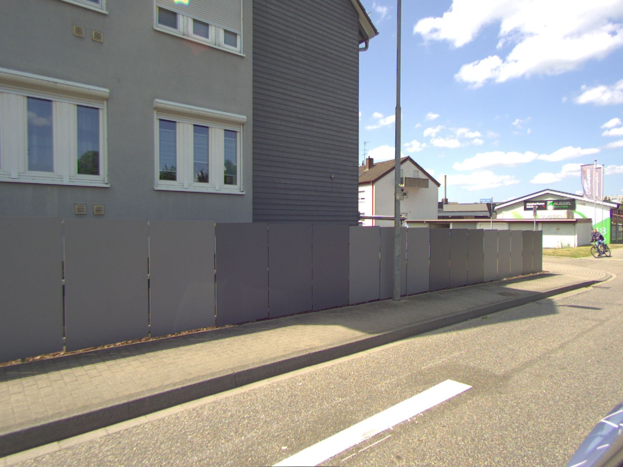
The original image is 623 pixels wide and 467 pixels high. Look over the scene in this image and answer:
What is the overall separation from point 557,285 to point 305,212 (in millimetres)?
6984

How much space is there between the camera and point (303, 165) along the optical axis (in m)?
10.2

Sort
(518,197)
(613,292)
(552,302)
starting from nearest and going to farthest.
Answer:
1. (552,302)
2. (613,292)
3. (518,197)

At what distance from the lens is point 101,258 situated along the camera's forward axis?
172 inches

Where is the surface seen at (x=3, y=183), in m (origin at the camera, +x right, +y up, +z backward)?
(-4.29, 0.66, -5.27)

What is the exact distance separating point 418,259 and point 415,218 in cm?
4446

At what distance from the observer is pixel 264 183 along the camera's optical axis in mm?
9370

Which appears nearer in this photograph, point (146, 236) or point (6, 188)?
point (146, 236)

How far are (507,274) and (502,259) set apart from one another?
0.52 meters

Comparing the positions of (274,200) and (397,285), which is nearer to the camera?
(397,285)

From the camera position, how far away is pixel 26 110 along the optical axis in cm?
547

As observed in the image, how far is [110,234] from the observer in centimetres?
442

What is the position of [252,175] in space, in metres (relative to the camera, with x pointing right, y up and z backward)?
(-1.40, 1.33, -9.20)

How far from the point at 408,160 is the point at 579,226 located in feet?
71.9

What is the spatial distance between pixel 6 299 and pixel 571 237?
3900 cm

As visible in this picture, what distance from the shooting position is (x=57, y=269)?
4082 millimetres

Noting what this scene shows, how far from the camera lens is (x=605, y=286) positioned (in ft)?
37.6

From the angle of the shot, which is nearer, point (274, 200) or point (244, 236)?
point (244, 236)

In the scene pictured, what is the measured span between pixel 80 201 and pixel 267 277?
3084mm

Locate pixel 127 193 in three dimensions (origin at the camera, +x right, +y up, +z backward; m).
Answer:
(-3.03, 0.64, -6.31)

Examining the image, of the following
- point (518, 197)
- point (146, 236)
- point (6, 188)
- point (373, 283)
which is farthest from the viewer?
point (518, 197)

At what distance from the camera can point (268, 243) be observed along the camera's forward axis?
5891 millimetres

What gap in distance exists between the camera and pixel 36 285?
396cm
